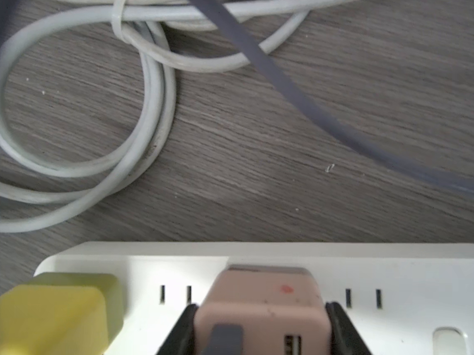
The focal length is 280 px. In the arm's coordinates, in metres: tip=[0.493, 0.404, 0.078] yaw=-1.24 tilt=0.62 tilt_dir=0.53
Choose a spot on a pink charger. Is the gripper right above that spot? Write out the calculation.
Pink charger: at (259, 308)
Spot straight below the gripper: (266, 317)
Offset right in the picture ≈ 0.001 m
Offset up in the picture ≈ 0.009 m
Picture right, in the arm's axes = (cos(yaw), sin(yaw)) = (cos(-1.24), sin(-1.24)) = (0.325, -0.946)
Picture up, in the arm's axes = (-sin(yaw), cos(yaw)) = (0.946, 0.325)
Move = offset right × picture right + offset up × picture up = 0.001 × (0.325, -0.946) + 0.009 × (0.946, 0.325) = (0.009, 0.002) m
Target = tip + move = (0.493, 0.404) + (0.009, 0.002) = (0.502, 0.406) m
Length of the move = √(0.009² + 0.002²) = 0.009 m
Lined up (within 0.02 m)? 0.009 < 0.02, so yes
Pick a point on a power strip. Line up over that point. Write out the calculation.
Power strip: at (419, 277)
Spot straight below the gripper: (266, 317)
Offset right in the picture ≈ 0.061 m
Offset up in the picture ≈ 0.008 m
Picture right, in the arm's axes = (cos(yaw), sin(yaw)) = (cos(-1.24), sin(-1.24)) = (0.325, -0.946)
Picture up, in the arm's axes = (-sin(yaw), cos(yaw)) = (0.946, 0.325)
Move = offset right × picture right + offset up × picture up = 0.061 × (0.325, -0.946) + 0.008 × (0.946, 0.325) = (0.027, -0.055) m
Target = tip + move = (0.493, 0.404) + (0.027, -0.055) = (0.520, 0.349) m
Length of the move = √(0.027² + (-0.055)²) = 0.061 m
Lined up already (within 0.02 m)? 0.061 ≥ 0.02, so no
